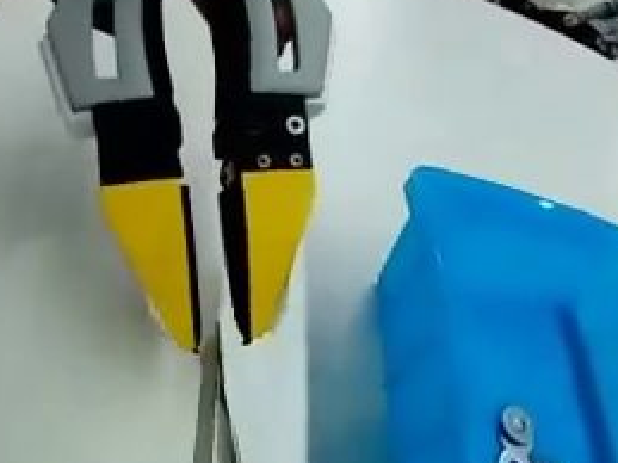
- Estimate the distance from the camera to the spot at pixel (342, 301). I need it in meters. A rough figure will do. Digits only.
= 0.19
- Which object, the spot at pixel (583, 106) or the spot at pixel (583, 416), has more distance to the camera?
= spot at pixel (583, 106)
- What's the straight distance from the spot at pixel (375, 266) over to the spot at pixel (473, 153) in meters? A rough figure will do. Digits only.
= 0.13
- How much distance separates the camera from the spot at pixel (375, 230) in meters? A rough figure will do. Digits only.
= 0.22
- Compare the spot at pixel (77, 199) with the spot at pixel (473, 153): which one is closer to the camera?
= spot at pixel (77, 199)
